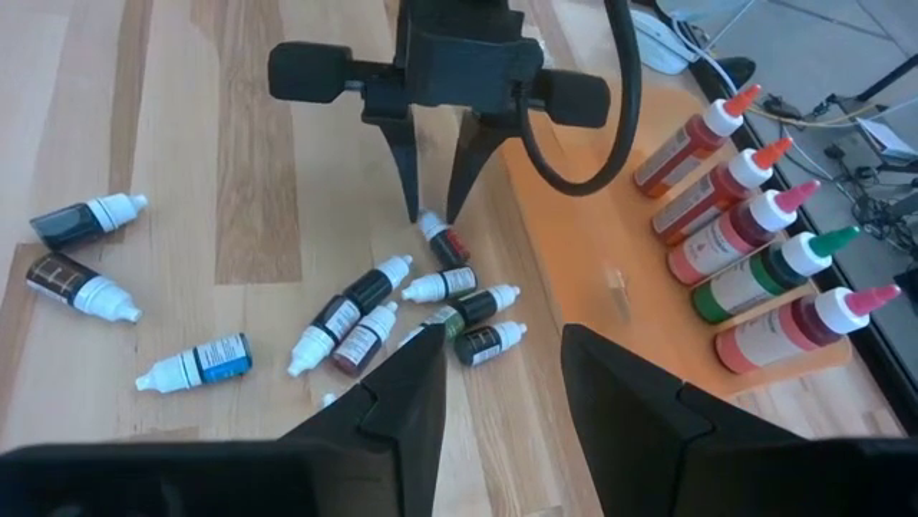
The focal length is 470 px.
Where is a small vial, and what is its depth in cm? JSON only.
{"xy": [62, 279], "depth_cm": 21.2}
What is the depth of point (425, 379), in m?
0.077
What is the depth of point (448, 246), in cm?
30.1
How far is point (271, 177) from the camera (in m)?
0.298
